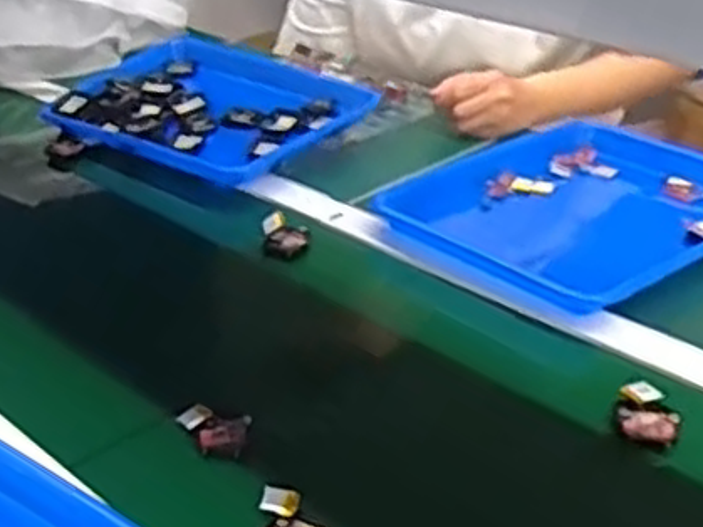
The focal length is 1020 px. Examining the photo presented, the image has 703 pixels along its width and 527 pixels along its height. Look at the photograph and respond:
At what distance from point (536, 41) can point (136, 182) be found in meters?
0.49

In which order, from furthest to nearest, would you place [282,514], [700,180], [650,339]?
[700,180] > [650,339] > [282,514]

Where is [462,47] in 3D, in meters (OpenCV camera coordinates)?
(0.118, -0.248, 1.287)

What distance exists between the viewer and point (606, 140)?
111.5 centimetres

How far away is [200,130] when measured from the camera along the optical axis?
1.10m

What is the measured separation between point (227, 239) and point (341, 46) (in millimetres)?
456

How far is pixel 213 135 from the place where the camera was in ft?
3.61

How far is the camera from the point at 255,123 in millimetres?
1112

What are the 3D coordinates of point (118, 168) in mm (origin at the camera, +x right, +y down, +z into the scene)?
(-253, -105, 1102)

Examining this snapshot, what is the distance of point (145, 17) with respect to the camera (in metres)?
1.32

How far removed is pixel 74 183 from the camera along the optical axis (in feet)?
4.63

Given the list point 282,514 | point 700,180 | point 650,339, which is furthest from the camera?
point 700,180

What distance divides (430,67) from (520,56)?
0.10m

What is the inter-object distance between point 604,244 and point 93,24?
660 mm

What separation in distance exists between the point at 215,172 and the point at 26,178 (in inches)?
19.99

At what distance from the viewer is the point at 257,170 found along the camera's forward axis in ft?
3.39

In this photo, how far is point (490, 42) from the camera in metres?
1.27

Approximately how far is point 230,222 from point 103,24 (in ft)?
1.39

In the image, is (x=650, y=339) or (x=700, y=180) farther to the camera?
(x=700, y=180)

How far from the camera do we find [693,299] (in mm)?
1008

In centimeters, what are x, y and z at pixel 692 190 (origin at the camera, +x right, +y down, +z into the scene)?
(30.2, -6.2, 105.5)
